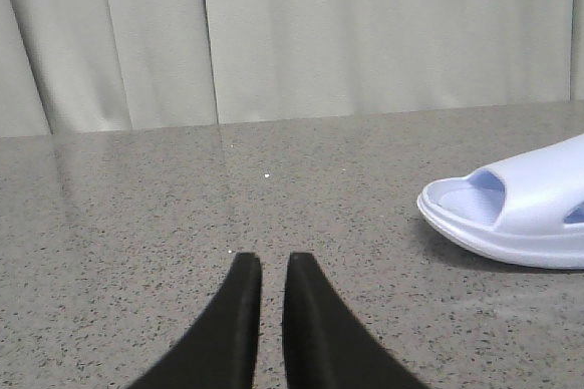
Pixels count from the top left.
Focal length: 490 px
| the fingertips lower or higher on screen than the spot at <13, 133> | lower |
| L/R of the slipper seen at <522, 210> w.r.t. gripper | right |
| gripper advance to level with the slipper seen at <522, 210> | 15.4 centimeters |
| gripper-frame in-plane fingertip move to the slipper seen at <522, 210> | 14.3 centimeters to the right, 6.1 centimeters down |
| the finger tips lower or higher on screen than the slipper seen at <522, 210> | lower |
